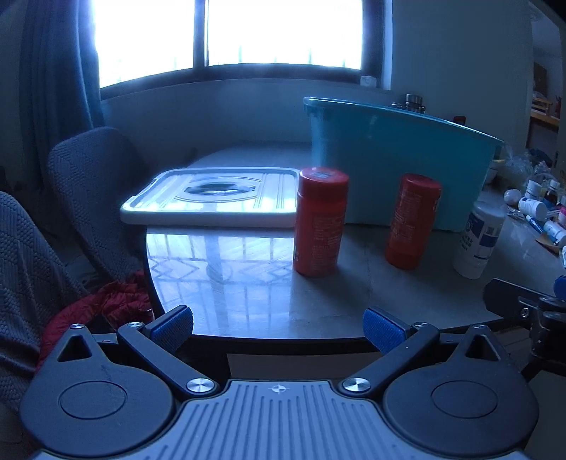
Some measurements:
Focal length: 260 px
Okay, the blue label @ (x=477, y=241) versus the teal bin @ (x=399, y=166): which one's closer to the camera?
blue label
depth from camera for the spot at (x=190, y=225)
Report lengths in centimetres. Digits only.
37.5
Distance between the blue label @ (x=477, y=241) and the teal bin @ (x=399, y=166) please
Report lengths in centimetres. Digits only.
14.1
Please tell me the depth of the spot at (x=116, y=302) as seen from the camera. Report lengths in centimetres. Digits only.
54.9
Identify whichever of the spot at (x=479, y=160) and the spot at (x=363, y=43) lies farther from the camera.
spot at (x=363, y=43)
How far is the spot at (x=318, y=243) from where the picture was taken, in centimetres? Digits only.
26.3
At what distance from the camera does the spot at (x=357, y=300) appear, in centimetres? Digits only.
25.6
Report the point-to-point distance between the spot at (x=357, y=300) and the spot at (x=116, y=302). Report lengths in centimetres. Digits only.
56.9
